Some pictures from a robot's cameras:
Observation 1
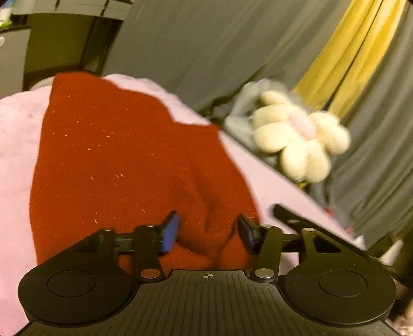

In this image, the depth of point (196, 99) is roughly 1140 mm.
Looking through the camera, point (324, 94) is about 962 mm away.
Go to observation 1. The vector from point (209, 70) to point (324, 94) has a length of 722 mm.
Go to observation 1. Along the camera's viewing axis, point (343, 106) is 885 mm out.
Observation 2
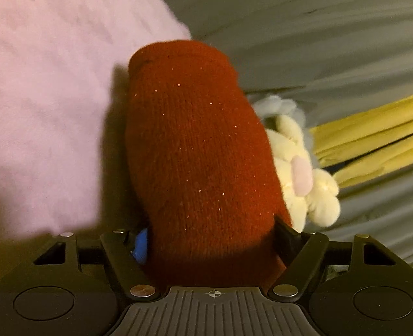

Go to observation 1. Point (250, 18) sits 829 mm from the camera.
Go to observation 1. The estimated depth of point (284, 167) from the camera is 736 mm.
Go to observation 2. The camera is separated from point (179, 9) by 1025 mm.
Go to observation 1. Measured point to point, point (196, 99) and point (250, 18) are 619 mm apart.
